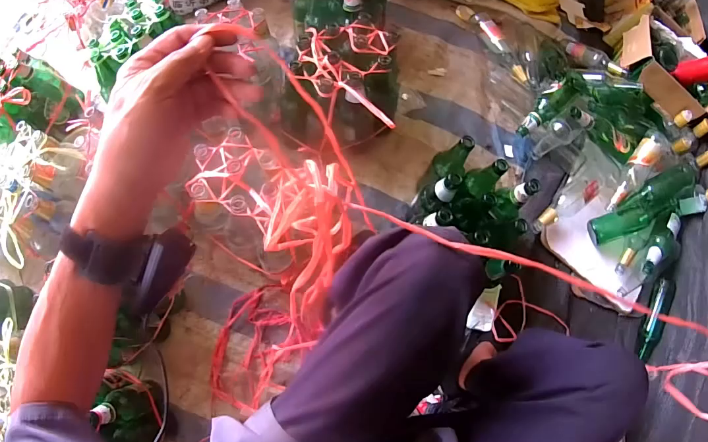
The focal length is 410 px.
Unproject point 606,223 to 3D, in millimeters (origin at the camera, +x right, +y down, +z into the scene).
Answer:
(610, -15, 849)

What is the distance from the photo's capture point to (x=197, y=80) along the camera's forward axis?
0.954ft

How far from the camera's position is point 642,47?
2.601 ft

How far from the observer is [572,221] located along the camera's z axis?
891 mm

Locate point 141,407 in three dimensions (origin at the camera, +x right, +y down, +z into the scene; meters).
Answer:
(-0.406, 0.345, 0.638)

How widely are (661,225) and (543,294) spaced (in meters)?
0.397

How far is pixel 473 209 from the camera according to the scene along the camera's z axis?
74.6cm

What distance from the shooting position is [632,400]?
0.377 m

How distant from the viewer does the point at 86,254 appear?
0.243 metres

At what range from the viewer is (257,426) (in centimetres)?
41.0

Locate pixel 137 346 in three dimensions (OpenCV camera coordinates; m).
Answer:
(-0.432, 0.241, 0.701)

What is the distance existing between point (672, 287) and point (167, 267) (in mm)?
1127

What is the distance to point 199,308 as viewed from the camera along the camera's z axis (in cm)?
82.2

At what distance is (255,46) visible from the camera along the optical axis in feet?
2.459

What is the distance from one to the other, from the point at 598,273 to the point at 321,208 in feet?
2.650
